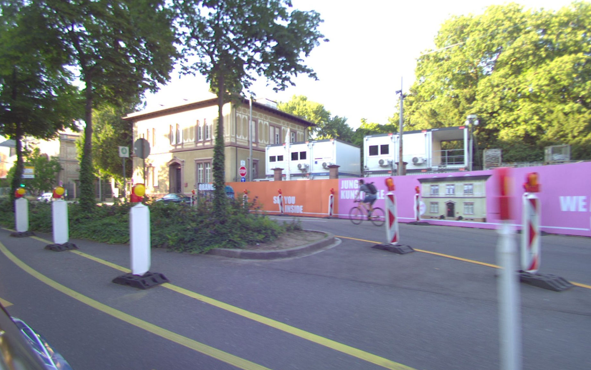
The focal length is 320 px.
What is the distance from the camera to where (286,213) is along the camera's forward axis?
18536 millimetres

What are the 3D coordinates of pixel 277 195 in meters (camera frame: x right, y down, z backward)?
(-1.08, 0.60, -18.92)

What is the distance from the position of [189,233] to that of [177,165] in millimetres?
30746

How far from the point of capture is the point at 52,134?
1421cm

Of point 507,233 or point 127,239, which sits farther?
point 507,233

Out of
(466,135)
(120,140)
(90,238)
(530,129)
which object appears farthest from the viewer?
(120,140)

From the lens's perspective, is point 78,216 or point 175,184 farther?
point 175,184

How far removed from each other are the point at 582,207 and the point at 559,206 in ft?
1.75

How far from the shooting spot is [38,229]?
437 inches

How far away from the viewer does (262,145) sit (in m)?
35.3

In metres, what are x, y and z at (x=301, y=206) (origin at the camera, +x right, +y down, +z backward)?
(0.32, 1.17, -17.88)

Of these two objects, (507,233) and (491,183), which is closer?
(507,233)

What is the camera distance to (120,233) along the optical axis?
28.4ft

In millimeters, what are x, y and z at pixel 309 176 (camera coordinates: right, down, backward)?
(1226, -746, -28050)

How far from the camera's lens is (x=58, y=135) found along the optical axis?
1435 cm

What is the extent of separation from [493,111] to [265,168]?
23677 mm

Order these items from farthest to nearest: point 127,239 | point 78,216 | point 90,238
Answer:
point 78,216
point 90,238
point 127,239

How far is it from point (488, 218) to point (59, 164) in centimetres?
6078

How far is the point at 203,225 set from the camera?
7.74m

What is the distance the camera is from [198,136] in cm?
3378

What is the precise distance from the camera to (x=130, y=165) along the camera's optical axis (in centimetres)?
4115

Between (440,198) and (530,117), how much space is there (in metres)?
22.8

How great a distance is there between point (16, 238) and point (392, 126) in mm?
33002
